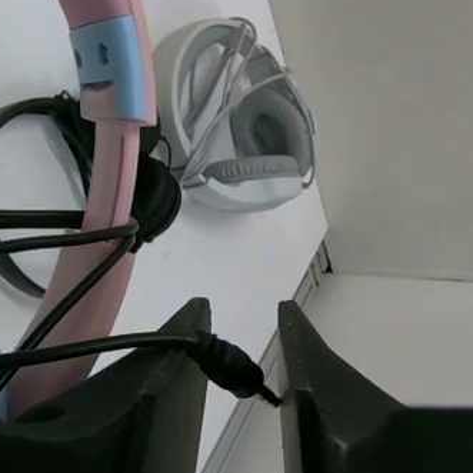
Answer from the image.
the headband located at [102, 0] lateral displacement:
left 0.027m
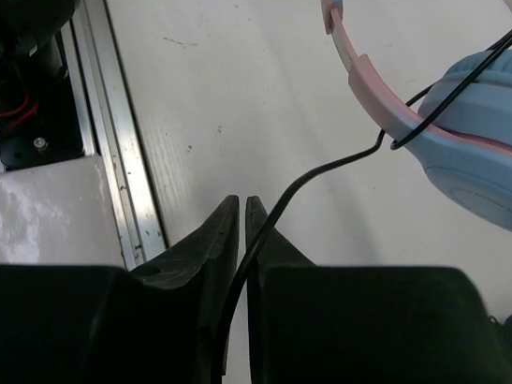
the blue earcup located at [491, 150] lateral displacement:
right 0.093m
